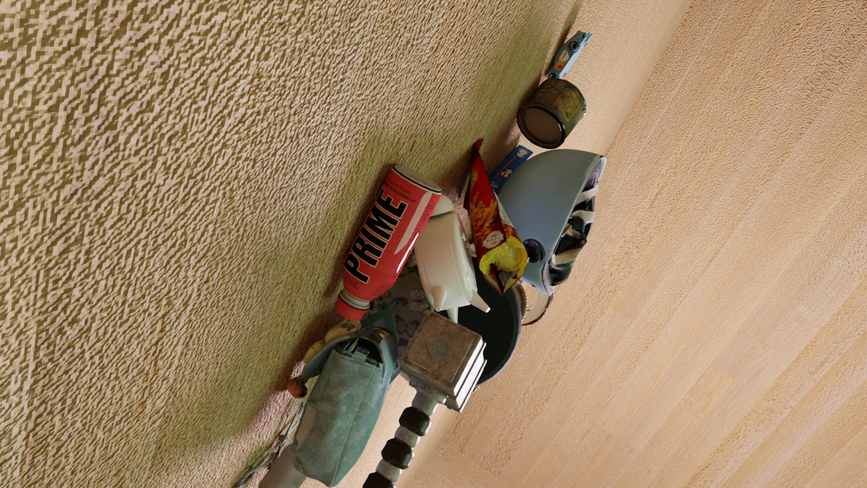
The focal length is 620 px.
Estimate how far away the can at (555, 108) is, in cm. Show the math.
Edges: (572, 84), (529, 140)
Real size ~ 11.7 cm
Size in pixels = sqrt((572 - 529)**2 + (140 - 84)**2) = 71 px
Depth = focal length * real size / size in pixels = 620 * 11.7 / 71 = 102.2 cm
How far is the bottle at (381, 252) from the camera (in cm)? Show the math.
Edges: (419, 174), (345, 318)
Real size ~ 17.8 cm
Size in pixels = sqrt((419 - 345)**2 + (318 - 174)**2) = 162 px
Depth = focal length * real size / size in pixels = 620 * 17.8 / 162 = 68.1 cm
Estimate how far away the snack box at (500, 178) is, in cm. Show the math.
Edges: (465, 208), (528, 149)
Real size ~ 15.6 cm
Size in pixels = sqrt((528 - 465)**2 + (208 - 149)**2) = 86 px
Depth = focal length * real size / size in pixels = 620 * 15.6 / 86 = 112.5 cm
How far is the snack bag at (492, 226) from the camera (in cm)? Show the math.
Edges: (472, 145), (523, 273)
Real size ~ 19.6 cm
Size in pixels = sqrt((523 - 472)**2 + (273 - 145)**2) = 138 px
Depth = focal length * real size / size in pixels = 620 * 19.6 / 138 = 88.1 cm
